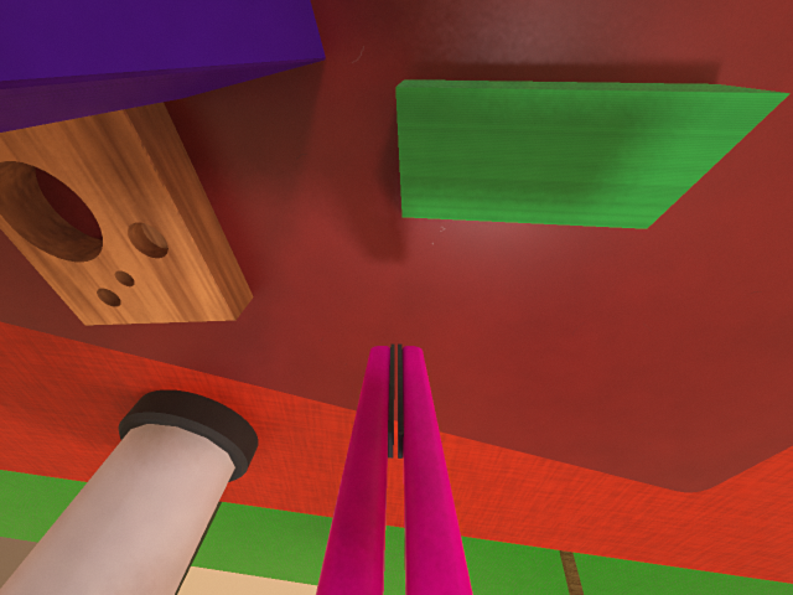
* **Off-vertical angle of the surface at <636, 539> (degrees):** 90
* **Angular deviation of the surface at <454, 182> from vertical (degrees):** 61
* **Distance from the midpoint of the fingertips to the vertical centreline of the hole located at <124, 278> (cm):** 12
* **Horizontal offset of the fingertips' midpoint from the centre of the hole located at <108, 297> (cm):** 14
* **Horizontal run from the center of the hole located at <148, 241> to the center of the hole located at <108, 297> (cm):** 5
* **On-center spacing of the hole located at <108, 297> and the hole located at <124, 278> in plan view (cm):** 2
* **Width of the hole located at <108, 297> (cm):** 1
